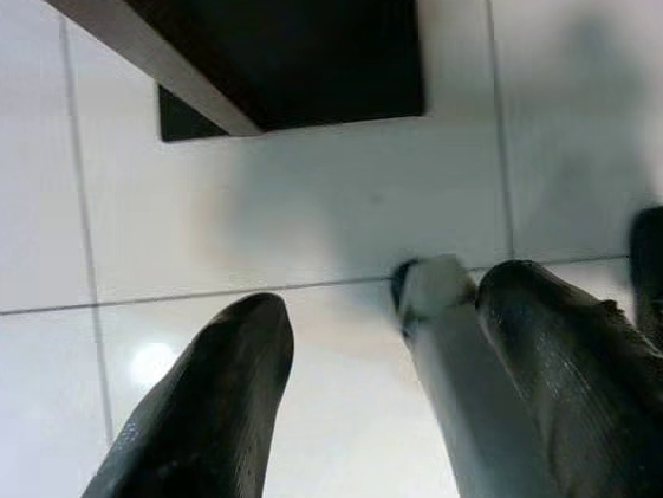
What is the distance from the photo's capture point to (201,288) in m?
0.62

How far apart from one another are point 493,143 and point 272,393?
57.6 cm

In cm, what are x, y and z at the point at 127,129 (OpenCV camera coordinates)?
(-26.2, -15.3, 62.0)

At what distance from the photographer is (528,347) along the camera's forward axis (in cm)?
8.1

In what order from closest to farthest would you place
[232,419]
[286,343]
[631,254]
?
[232,419]
[286,343]
[631,254]

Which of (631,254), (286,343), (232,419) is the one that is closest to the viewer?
(232,419)

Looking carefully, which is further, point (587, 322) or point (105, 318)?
point (105, 318)

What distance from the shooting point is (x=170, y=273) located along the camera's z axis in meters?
0.62

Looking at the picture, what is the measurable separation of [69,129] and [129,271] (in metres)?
0.20

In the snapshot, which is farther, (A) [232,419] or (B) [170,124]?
(B) [170,124]

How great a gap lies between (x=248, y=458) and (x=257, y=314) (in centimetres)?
2.6

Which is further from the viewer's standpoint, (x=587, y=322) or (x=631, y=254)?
(x=631, y=254)

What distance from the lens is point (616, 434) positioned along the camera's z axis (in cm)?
6.0

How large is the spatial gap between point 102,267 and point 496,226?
0.51 m

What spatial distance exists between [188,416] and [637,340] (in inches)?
2.50

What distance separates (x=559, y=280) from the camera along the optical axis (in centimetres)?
8.6

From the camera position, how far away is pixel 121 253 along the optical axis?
632 mm

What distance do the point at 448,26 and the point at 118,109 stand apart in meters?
0.43

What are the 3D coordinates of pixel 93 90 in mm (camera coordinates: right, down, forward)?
(-304, -203, 620)

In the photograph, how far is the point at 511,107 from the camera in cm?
59.3

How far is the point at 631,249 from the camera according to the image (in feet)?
1.93

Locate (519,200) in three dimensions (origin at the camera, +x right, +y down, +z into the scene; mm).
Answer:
(238, -61, 596)

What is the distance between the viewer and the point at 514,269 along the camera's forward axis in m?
0.09
